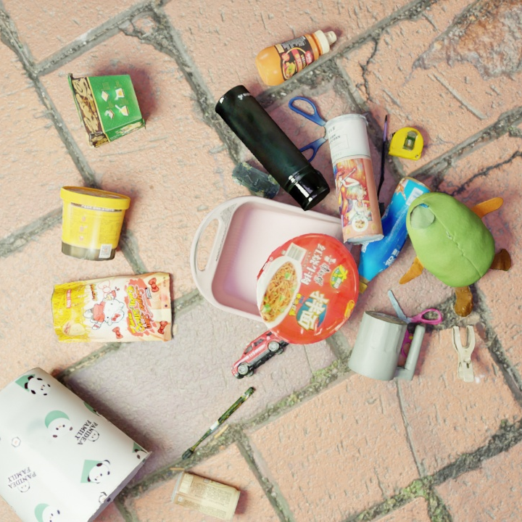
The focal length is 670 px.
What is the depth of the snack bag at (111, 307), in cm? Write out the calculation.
Edges: (52, 309), (171, 306)
True size ~ 21.7 cm
Size in the image = sqrt((171 - 52)**2 + (309 - 306)**2) = 119 px
Distance from the camera = focal length * true size / size in the image = 670 * 21.7 / 119 = 122.2 cm
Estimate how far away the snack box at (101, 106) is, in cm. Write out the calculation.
Edges: (71, 74), (95, 146)
True size ~ 13.4 cm
Size in the image = sqrt((95 - 71)**2 + (146 - 74)**2) = 76 px
Distance from the camera = focal length * true size / size in the image = 670 * 13.4 / 76 = 118.1 cm
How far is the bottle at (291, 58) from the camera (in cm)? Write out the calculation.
Edges: (258, 73), (336, 34)
True size ~ 15.4 cm
Size in the image = sqrt((336 - 258)**2 + (73 - 34)**2) = 87 px
Distance from the camera = focal length * true size / size in the image = 670 * 15.4 / 87 = 118.6 cm
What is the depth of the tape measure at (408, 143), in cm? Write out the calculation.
Edges: (389, 143), (424, 143)
True size ~ 6.2 cm
Size in the image = 424 - 389 = 35 px
Distance from the camera = focal length * true size / size in the image = 670 * 6.2 / 35 = 118.7 cm
